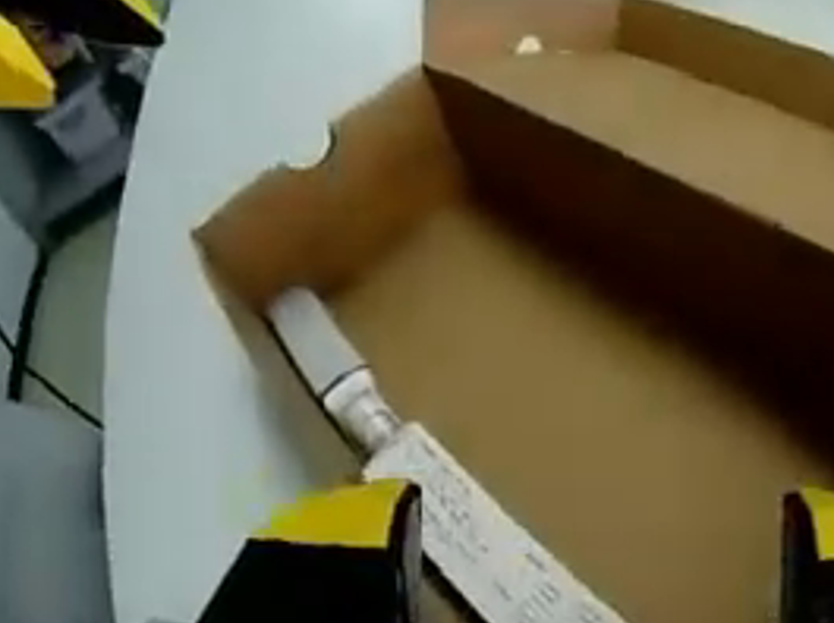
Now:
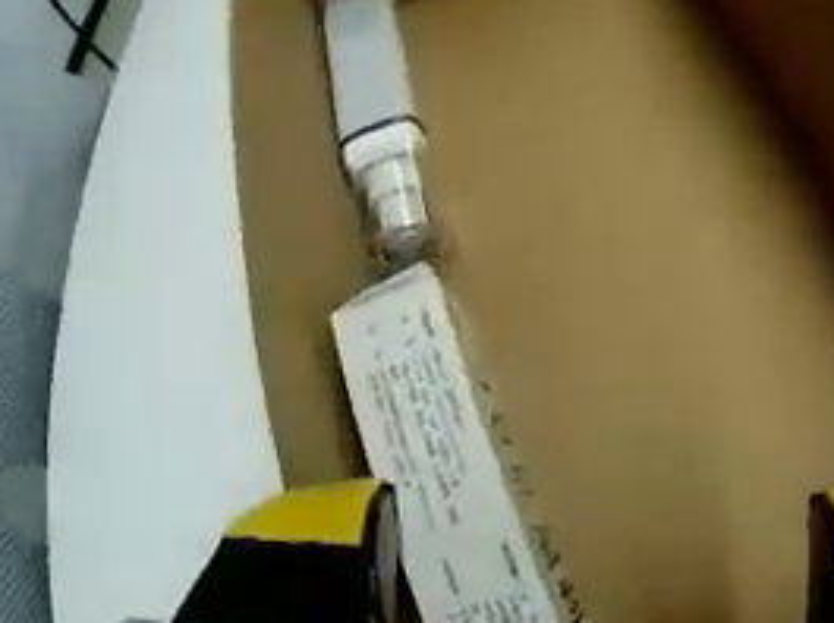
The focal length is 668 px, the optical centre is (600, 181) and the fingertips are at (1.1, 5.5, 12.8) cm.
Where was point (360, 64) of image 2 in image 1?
[313, 345]
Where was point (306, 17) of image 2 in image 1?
[261, 325]
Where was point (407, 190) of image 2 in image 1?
[378, 413]
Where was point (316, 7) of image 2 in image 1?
[264, 318]
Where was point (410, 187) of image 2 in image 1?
[380, 410]
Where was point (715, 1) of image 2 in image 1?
[545, 225]
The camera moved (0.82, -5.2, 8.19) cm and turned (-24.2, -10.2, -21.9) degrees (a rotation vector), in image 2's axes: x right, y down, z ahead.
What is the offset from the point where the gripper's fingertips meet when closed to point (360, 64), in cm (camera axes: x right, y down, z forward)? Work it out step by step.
In image 1: (313, 345)
Lens distortion: too large to triangulate
Depth: about 22.2 cm
Right of the camera: about -8.4 cm
Down from the camera: about -4.1 cm
From the fingertips = (right, down, depth) - fingertips = (-8.4, -4.1, 22.2) - (1.1, 5.5, 12.8) = (-9.5, -9.6, 9.4) cm
Between the fingers? no
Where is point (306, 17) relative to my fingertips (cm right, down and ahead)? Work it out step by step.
In image 1: (261, 325)
Lens distortion: too large to triangulate
Depth: about 23.0 cm
Right of the camera: about -11.1 cm
Down from the camera: about -6.2 cm
From the fingertips = (right, down, depth) - fingertips = (-11.1, -6.2, 23.0) - (1.1, 5.5, 12.8) = (-12.2, -11.7, 10.2) cm
Between the fingers? no
